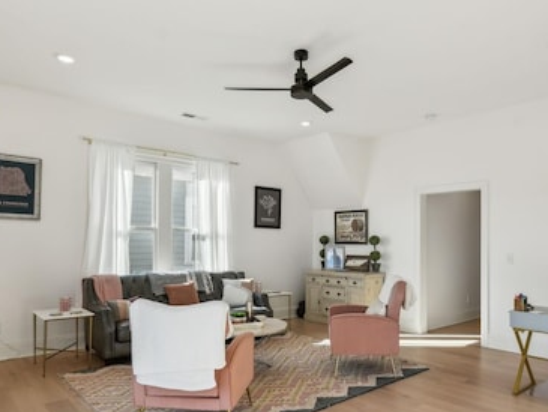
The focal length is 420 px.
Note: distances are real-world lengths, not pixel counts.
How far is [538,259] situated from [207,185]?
15.0 ft

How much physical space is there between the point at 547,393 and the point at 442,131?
364 centimetres

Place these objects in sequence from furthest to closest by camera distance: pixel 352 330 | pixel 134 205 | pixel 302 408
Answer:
pixel 134 205 > pixel 352 330 > pixel 302 408

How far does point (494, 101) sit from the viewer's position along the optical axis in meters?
4.99

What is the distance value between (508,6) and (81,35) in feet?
10.9

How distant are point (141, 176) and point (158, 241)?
0.92 m

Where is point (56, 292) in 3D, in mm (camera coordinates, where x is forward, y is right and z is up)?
(5244, -2589, -1060)

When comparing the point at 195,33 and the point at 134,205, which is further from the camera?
the point at 134,205

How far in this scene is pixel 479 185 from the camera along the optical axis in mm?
5374

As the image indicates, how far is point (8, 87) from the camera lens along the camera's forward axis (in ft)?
16.9

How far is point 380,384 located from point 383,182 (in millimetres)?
3623

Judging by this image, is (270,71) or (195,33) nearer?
(195,33)

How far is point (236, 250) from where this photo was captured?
22.5 ft

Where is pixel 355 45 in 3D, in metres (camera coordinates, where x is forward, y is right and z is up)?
(3.70, 0.70, 1.34)

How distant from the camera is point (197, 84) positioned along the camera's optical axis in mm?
4762

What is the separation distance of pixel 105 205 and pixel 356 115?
3422 mm

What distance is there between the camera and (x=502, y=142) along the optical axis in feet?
17.0

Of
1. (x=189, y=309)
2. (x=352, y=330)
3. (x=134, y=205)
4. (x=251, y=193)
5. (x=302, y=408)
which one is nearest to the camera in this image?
(x=189, y=309)

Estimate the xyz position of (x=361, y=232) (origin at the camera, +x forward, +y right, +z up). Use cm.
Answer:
(696, 147, -45)

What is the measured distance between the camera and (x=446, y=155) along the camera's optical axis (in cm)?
581

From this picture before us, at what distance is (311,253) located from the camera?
7.84 m

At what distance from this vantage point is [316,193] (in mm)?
7625

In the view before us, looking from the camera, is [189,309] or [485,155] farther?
[485,155]
